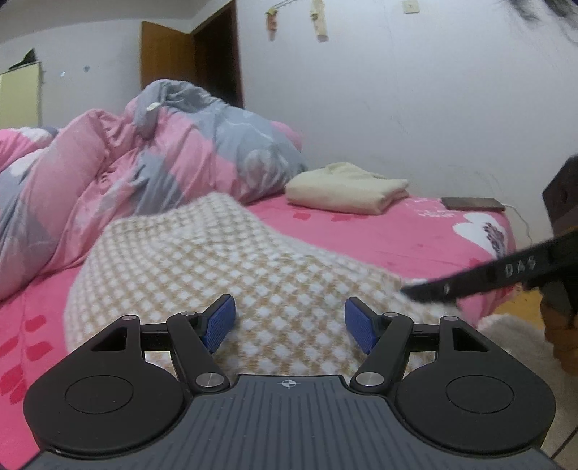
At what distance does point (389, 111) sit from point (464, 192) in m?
0.581

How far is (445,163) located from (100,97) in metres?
2.722

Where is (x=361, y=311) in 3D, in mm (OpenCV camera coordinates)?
(33, 34, 121)

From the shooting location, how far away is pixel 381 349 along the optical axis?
76 mm

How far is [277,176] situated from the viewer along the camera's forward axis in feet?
2.392

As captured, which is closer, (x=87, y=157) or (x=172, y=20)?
(x=87, y=157)

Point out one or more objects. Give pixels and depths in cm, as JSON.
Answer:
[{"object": "thick woolly sweater", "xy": [231, 267], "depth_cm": 18.9}, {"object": "puffy pink-and-grey quilt", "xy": [151, 163], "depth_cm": 52.6}, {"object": "folded pale-yellow garment", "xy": [346, 190], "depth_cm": 57.4}, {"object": "flat dark phone", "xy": [472, 203], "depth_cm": 53.0}]

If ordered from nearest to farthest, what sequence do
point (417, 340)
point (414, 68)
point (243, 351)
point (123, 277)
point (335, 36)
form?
point (417, 340), point (243, 351), point (123, 277), point (414, 68), point (335, 36)

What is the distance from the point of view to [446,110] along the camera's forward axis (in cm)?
106.8

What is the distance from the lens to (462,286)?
5.95 inches

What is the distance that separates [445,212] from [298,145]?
1.855ft

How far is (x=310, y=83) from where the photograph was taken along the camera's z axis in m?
1.548

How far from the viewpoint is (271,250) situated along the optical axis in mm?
207

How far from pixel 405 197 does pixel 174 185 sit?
1.799ft

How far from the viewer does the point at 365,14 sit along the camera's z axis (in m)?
1.109

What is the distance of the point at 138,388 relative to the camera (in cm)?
4.9

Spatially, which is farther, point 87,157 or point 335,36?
point 335,36

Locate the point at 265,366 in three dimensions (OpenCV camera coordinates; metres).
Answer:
(-0.013, 0.066, 0.130)
